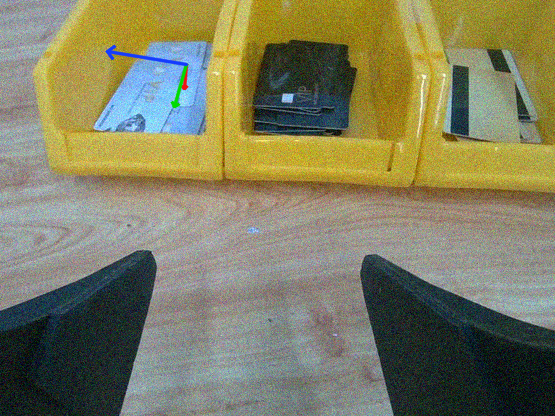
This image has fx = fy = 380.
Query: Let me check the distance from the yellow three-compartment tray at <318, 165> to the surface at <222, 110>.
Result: 0.069 metres
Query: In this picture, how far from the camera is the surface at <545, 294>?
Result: 0.228 metres
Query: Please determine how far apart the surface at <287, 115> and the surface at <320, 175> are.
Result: 0.072 metres
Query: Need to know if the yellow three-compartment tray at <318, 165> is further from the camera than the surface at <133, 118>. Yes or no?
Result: no
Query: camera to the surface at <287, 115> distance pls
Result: 0.289 metres
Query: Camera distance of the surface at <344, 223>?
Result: 0.255 metres
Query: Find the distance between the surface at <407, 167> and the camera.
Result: 0.233 metres
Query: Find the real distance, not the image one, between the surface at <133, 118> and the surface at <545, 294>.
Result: 0.299 metres
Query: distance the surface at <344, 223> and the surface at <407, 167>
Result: 0.053 metres
